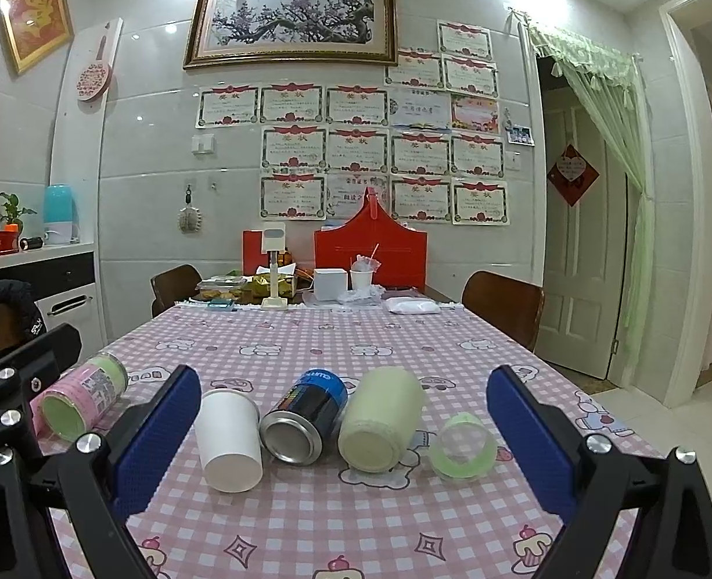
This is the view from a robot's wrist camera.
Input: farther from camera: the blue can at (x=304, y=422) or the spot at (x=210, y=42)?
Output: The spot at (x=210, y=42) is the farther one.
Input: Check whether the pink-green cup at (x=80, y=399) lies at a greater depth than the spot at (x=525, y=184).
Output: No
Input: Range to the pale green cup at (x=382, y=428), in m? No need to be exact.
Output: Close to 0.31 metres.
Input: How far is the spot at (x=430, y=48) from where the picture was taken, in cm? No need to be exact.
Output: 136 centimetres from the camera.
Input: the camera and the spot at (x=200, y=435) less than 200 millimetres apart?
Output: No
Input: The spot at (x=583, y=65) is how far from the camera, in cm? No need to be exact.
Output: Roughly 137 centimetres.
